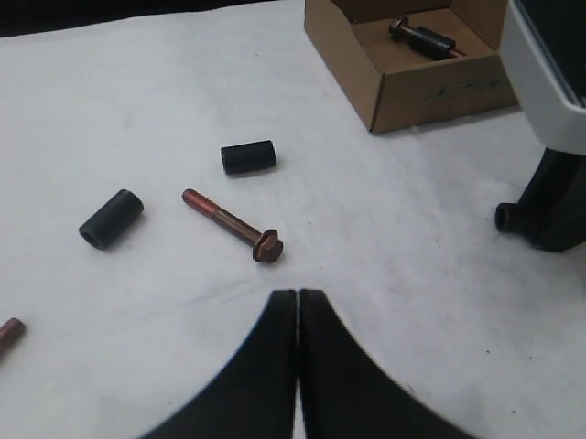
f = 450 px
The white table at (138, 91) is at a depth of 0.34 meters.
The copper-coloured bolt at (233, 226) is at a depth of 0.25 meters.
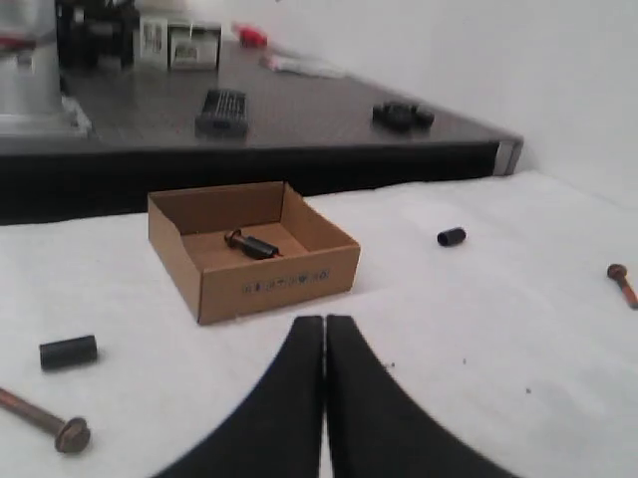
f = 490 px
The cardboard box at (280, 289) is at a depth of 0.40 meters.
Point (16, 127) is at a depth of 0.52 meters.
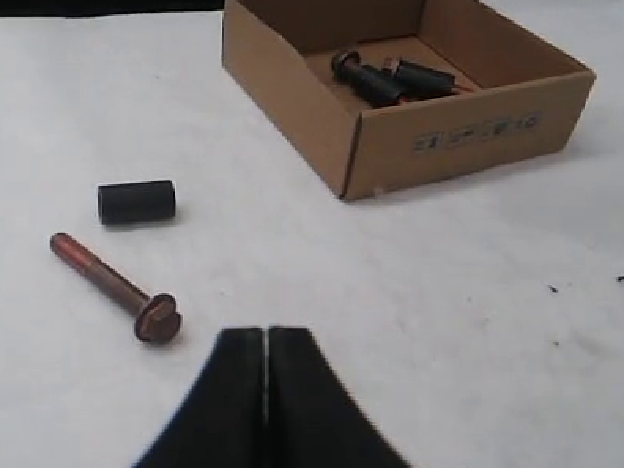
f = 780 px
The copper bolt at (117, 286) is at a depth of 0.30 meters.
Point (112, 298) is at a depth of 0.31 meters.
